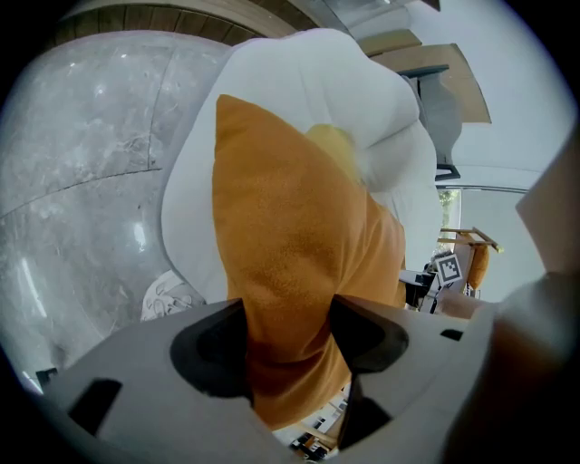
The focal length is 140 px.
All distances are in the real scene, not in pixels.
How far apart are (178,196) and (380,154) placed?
0.528 metres

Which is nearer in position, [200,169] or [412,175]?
[200,169]

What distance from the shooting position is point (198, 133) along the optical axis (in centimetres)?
17.9

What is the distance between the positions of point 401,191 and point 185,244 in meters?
0.620

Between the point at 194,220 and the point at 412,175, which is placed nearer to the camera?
the point at 194,220

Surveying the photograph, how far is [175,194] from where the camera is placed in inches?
7.28

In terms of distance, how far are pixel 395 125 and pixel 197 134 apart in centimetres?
49.0

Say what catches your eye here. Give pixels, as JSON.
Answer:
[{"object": "white upholstery", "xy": [308, 72]}]

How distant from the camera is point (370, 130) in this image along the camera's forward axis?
0.943 ft

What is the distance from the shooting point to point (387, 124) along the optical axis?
273 mm

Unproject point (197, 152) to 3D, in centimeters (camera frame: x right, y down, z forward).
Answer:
(-15.4, -13.1, 18.4)

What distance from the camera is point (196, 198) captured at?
195 mm

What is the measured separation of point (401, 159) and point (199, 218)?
564 millimetres

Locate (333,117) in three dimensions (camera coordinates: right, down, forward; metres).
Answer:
(0.096, -0.249, 0.242)

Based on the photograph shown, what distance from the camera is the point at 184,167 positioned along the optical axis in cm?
18.2

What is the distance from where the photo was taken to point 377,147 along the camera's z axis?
34.2 centimetres

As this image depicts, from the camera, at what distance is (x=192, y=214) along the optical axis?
198 mm
